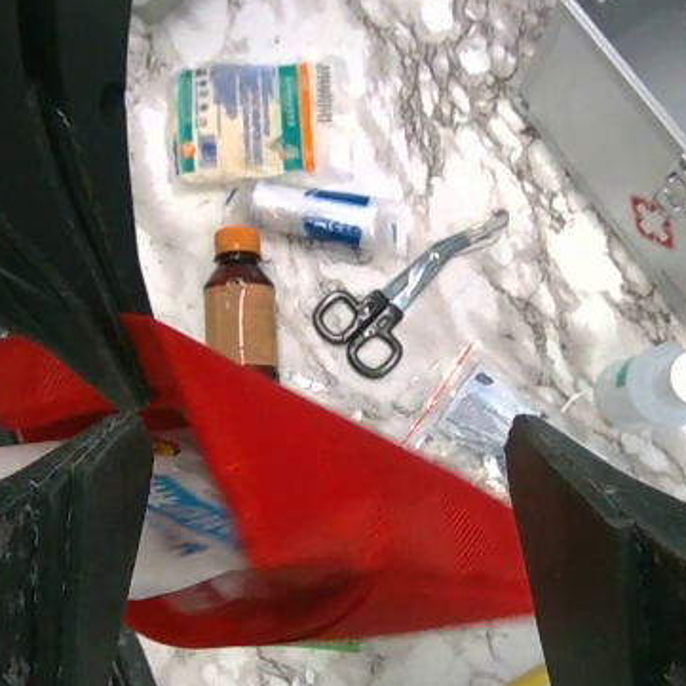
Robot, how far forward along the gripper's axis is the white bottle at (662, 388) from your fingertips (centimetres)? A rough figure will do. Approx. 15cm.
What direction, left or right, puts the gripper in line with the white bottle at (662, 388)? Right.
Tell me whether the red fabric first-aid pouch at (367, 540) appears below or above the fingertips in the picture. Below.
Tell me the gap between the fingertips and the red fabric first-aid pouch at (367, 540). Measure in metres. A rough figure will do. Approx. 0.02m.
